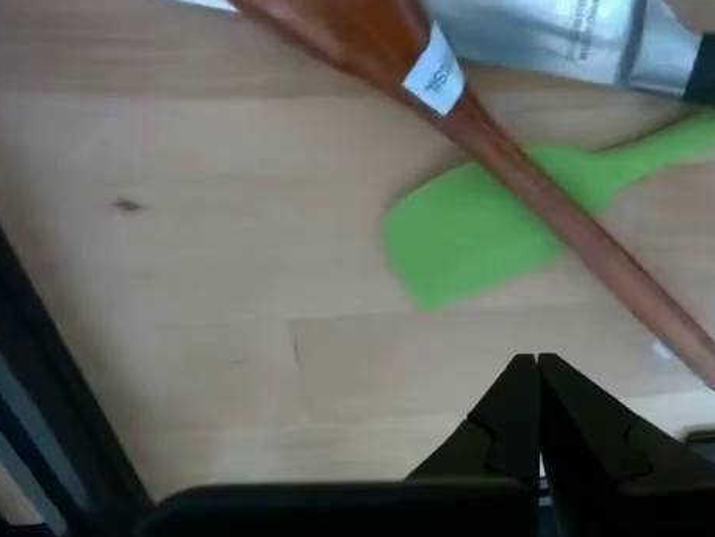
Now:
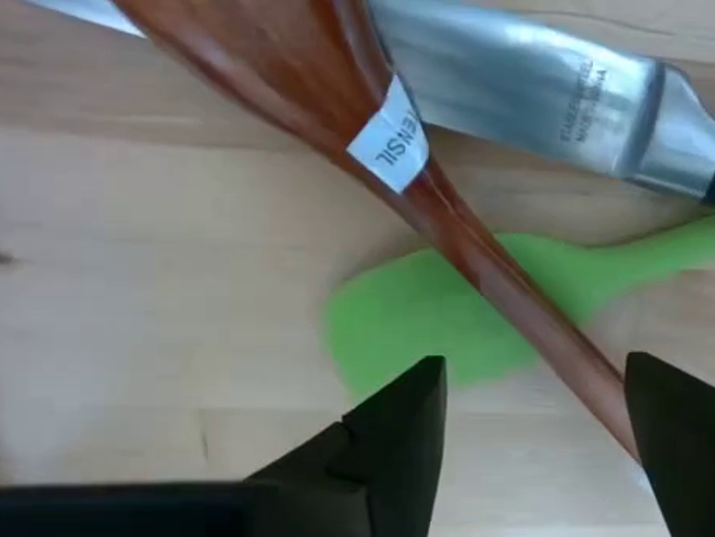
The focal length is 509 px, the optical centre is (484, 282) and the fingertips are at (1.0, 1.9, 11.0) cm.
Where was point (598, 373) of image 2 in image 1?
[614, 256]
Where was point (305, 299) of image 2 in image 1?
[367, 218]
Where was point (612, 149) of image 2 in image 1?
[608, 63]
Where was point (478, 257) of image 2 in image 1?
[511, 165]
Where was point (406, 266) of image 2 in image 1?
[448, 182]
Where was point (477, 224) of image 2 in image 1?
[508, 137]
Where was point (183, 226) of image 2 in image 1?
[266, 164]
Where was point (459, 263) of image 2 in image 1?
[496, 172]
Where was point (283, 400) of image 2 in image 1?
[354, 307]
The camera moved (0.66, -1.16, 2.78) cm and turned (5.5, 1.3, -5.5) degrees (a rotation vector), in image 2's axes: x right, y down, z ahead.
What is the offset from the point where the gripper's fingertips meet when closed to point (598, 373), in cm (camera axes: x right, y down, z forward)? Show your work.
Match in image 1: (614, 256)
Lens distortion: small
Without the rotation = (614, 256) rotated by (-5.5, -1.3, 5.5) degrees = (601, 317)
Disparity in y = 317 - 373 = -56 px
Pixels from centre = 317 - 282 = 35 px
Depth = (focal length × move down - pixels from centre × move ahead) / disparity = (509 × (-1.16) - 35 × 2.78) / (-56) = (-590.44 - 97.3) / (-56) = -687.74 / (-56) = 12.3 cm
Right of the camera = (x - centre x) × depth / focal length = (598 - 484) × 12.3 / 509 = 2.8 cm
Down from the camera = (y - centre y) × depth / focal length = (373 - 282) × 12.3 / 509 = 2.2 cm
From the fingertips = (right, down, depth) - fingertips = (2.8, 2.2, 12.3) - (1.0, 1.9, 11.0) = (1.8, 0.3, 1.3) cm
Between the fingers? maybe
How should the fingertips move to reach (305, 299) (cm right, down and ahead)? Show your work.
Match in image 1: (367, 218)
Lens distortion: small
Without the rotation = (367, 218) rotated by (-5.5, -1.3, 5.5) degrees = (360, 256)
Disparity in x = 360 - 305 = 55 px
Pixels from centre = 360 - 484 = -124 px
Depth = (focal length × move right - pixels from centre × move ahead) / disparity = (509 × 0.66 - (-124) × 2.78) / 55 = (335.94 - (-344.72)) / 55 = 680.66 / 55 = 12.4 cm
Right of the camera = (x - centre x) × depth / focal length = (305 - 484) × 12.4 / 509 = -4.4 cm
Down from the camera = (y - centre y) × depth / focal length = (299 - 282) × 12.4 / 509 = 0.4 cm
From the fingertips = (right, down, depth) - fingertips = (-4.4, 0.4, 12.4) - (1.0, 1.9, 11.0) = (-5.4, -1.5, 1.4) cm
Between the fingers? no
